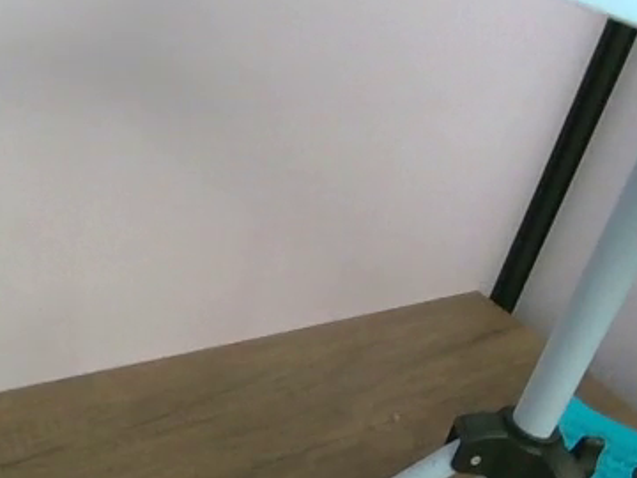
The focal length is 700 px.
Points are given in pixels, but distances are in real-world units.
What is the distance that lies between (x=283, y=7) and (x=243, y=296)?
0.298 m

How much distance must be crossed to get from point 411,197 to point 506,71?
0.175 meters

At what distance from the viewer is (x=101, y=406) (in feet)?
2.078

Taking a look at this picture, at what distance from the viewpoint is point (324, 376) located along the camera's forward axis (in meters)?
0.754

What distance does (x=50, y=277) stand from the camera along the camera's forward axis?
23.46 inches

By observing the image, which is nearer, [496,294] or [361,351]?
[361,351]

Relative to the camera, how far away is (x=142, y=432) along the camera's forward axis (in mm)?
616

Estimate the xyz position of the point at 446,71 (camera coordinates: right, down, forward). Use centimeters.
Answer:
(13.4, -17.5, 75.0)

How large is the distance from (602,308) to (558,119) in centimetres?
68.4

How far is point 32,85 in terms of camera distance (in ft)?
1.676

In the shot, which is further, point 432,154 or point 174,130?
point 432,154

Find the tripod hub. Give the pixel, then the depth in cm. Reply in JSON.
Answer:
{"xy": [521, 461], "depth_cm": 30.9}

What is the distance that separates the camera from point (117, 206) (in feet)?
1.970

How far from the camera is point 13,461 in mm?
553

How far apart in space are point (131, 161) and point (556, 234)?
0.626 meters

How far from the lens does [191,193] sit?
640 millimetres

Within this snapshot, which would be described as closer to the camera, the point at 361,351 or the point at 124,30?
the point at 124,30

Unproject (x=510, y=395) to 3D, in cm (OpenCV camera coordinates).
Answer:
(22.1, 18.1, 79.9)
